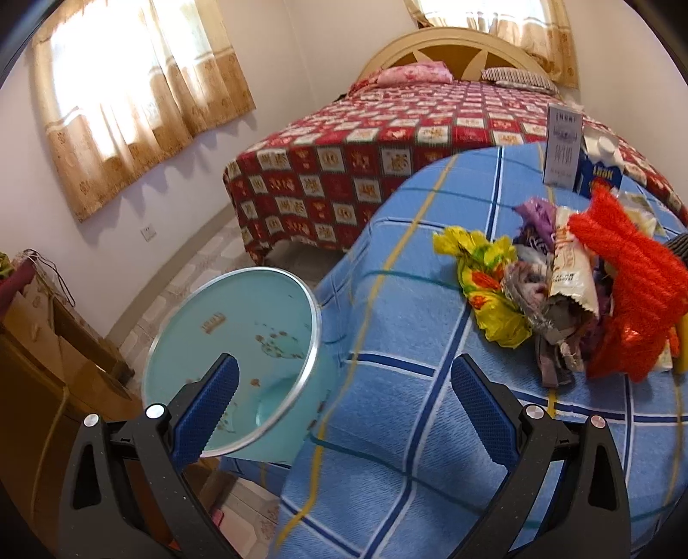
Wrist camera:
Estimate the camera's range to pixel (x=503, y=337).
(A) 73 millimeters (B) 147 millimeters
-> B
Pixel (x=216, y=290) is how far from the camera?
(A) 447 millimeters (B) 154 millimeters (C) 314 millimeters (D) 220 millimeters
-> C
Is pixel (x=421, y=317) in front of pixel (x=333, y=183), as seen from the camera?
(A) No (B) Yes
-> B
